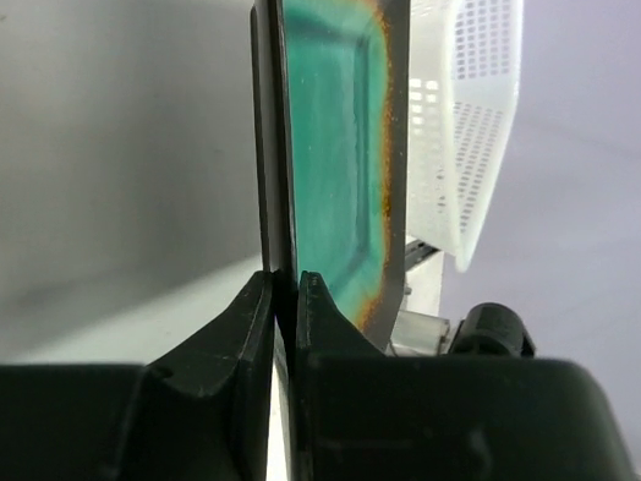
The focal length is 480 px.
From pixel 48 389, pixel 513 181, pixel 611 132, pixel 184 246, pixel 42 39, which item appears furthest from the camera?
pixel 513 181

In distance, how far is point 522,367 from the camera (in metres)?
0.035

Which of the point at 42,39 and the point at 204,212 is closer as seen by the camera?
the point at 42,39

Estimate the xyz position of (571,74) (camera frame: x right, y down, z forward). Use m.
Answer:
(0.359, -0.237, 0.680)

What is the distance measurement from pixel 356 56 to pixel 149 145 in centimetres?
10.7

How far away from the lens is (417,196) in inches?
16.42

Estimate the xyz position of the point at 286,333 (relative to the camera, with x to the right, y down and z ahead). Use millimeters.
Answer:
(-9, 24, 126)

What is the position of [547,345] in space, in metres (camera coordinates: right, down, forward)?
(0.359, 0.166, 0.766)

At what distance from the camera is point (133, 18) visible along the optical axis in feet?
0.681

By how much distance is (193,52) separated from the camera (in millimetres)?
244

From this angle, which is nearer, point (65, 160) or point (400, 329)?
point (65, 160)

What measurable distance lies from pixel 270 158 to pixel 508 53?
591mm

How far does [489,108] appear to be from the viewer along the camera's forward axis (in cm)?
64.0

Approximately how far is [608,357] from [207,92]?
28.63 inches

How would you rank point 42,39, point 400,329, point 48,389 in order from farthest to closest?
point 400,329
point 42,39
point 48,389

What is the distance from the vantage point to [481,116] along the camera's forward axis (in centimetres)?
62.9

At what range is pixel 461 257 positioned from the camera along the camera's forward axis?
438 millimetres

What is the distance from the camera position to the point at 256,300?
114 mm

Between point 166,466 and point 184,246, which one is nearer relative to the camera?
point 166,466

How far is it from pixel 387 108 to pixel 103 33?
14.6 centimetres

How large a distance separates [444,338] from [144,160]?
391 millimetres

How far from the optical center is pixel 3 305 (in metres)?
0.176
